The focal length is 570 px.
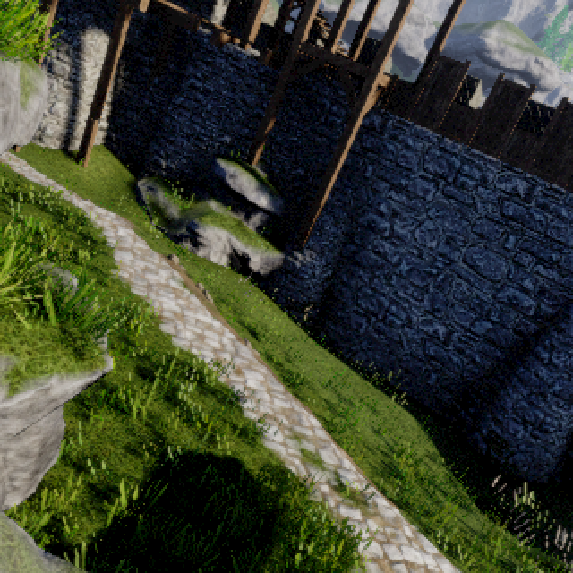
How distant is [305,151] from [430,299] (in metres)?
6.65

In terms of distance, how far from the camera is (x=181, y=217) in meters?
19.1

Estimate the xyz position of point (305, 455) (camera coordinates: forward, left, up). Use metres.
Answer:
(9.38, -0.30, -2.73)

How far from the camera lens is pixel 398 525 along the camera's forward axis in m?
8.82

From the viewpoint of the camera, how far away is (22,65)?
728cm

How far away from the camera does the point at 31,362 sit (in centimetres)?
513

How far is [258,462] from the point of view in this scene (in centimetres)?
865

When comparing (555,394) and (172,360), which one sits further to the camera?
(555,394)

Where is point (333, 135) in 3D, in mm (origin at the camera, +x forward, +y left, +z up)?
(19362, -1611, 5170)

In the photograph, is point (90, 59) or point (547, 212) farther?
point (90, 59)

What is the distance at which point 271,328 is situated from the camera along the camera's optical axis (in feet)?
49.0

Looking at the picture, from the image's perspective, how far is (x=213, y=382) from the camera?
32.9 ft

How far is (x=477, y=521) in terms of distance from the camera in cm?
1250

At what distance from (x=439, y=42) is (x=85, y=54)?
40.1 feet

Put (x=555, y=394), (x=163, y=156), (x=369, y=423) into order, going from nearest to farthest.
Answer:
(x=369, y=423) < (x=555, y=394) < (x=163, y=156)

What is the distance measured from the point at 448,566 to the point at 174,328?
627 cm

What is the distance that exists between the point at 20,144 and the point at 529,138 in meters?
14.1

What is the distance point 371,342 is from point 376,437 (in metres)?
6.34

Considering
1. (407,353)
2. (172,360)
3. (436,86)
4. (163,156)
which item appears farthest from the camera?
(163,156)

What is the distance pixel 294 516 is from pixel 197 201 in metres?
13.6

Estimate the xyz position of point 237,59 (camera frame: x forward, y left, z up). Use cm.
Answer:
(1977, 172, 793)

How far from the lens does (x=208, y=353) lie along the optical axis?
1096 cm

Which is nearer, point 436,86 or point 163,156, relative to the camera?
point 436,86
